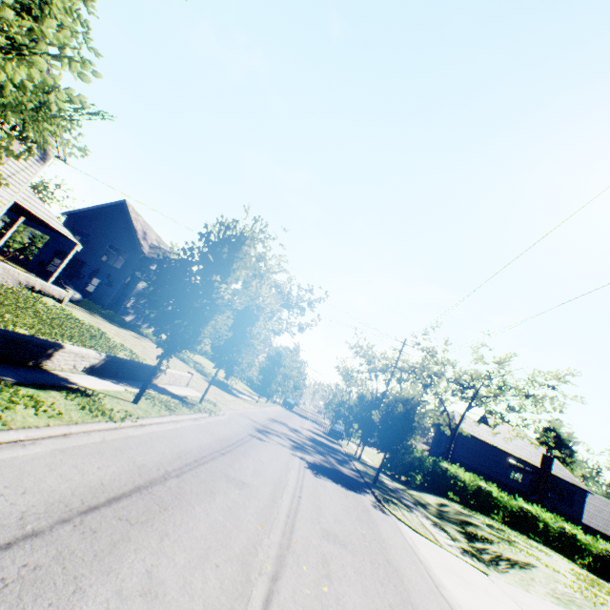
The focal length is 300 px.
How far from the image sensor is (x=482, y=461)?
37188 mm

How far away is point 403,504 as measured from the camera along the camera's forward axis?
16219 millimetres

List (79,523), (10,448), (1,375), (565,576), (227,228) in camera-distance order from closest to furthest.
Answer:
(79,523) < (10,448) < (1,375) < (227,228) < (565,576)

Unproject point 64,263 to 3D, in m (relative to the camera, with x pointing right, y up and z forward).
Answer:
(-16.00, 2.76, 20.28)

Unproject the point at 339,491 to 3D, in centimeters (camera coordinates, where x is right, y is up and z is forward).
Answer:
(142, -759, 1242)

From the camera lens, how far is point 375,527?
995cm

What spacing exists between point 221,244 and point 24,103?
7302mm

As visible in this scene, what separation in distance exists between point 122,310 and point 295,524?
3008 centimetres

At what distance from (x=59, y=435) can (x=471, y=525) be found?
74.6 ft

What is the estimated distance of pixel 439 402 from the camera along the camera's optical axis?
119 feet

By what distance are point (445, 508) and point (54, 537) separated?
83.8 feet

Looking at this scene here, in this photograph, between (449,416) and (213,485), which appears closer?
(213,485)

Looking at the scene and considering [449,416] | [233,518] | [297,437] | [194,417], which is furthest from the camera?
[449,416]

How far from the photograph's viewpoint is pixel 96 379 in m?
10.4

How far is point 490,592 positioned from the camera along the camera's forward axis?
921 centimetres

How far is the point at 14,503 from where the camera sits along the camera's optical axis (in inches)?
145

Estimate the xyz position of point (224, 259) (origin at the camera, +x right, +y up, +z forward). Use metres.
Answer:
(-2.97, 1.67, 11.23)

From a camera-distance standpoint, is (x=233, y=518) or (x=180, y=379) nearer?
(x=233, y=518)

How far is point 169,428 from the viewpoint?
954 cm

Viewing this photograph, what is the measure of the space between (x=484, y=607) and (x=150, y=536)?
343 inches

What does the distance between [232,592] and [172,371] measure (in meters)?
14.0

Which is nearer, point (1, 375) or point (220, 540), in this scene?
point (220, 540)

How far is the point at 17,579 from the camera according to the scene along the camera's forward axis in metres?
2.84
